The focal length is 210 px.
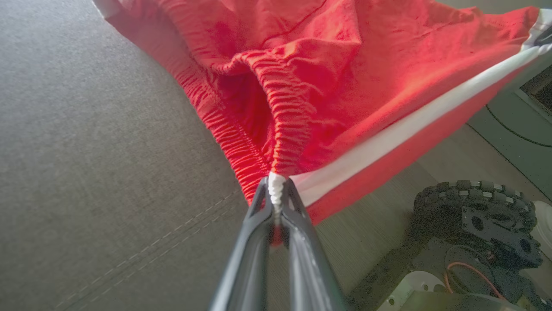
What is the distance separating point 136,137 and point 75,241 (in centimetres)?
6.5

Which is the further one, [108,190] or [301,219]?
[108,190]

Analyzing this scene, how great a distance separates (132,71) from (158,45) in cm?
2.5

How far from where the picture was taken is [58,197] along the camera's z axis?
109 mm

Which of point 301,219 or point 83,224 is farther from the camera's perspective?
point 83,224

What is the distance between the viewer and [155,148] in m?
0.13

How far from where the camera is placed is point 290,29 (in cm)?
17.0

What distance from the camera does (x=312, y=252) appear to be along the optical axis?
6.3 cm

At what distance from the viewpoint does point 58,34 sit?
14.0 centimetres

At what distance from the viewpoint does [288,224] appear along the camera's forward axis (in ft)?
0.24

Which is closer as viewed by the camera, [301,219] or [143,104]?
[301,219]

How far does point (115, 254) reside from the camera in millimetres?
115

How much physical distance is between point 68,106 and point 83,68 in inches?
1.11

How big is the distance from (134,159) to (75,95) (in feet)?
0.18

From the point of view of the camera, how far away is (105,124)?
12.4cm

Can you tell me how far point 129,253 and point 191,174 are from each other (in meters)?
0.06

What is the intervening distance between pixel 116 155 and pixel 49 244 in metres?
0.06

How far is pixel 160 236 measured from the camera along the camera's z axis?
0.408ft

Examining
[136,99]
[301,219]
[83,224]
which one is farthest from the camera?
[136,99]

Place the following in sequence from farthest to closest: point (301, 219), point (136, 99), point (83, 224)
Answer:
point (136, 99)
point (83, 224)
point (301, 219)

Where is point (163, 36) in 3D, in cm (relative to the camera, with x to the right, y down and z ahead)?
(-7.5, -7.5, 13.8)

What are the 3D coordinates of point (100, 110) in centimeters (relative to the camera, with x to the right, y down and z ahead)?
(-10.7, -2.3, 12.5)

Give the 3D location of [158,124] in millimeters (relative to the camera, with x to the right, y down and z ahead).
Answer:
(-75, -15, 134)
